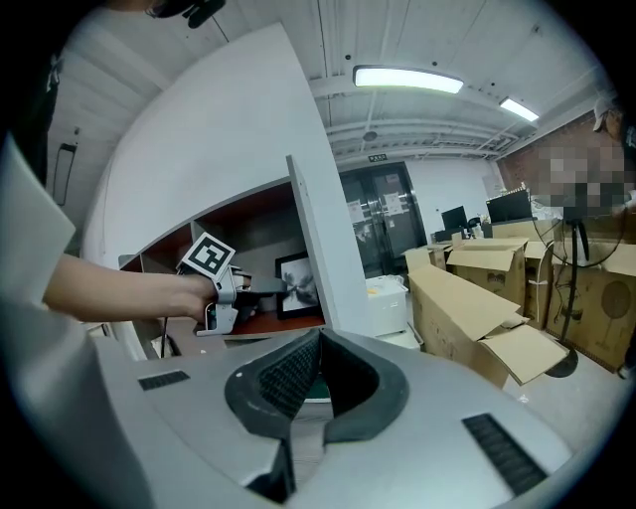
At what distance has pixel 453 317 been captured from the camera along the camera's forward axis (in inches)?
15.11

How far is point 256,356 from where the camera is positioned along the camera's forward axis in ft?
0.21

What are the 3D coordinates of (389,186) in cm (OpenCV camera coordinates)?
(152.1, -149.5, 295.4)

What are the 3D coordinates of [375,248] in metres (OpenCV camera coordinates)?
(1.180, -0.139, 3.073)

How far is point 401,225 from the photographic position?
297.9 cm

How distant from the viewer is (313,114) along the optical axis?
0.37m

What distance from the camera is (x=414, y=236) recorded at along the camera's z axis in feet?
9.71

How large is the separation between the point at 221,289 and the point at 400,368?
234 mm

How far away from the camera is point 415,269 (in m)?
1.02

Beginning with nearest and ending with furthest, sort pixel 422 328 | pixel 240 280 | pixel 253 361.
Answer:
1. pixel 253 361
2. pixel 240 280
3. pixel 422 328

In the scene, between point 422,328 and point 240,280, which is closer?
point 240,280

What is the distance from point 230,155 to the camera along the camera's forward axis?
398 mm

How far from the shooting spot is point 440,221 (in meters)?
2.82

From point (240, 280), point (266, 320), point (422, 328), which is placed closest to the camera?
point (240, 280)

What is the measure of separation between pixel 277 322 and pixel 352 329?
7.75 inches

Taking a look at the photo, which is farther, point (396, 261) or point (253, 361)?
point (396, 261)

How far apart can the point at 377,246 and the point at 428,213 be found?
4.710 feet

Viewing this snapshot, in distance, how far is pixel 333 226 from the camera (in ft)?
1.24

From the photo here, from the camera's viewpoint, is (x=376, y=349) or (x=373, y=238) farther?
(x=373, y=238)

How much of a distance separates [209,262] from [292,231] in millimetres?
223

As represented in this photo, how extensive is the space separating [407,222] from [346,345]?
11.607 feet

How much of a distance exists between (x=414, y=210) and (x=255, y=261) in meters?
3.54

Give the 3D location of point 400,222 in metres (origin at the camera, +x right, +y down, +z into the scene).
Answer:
(1.759, -0.701, 2.978)
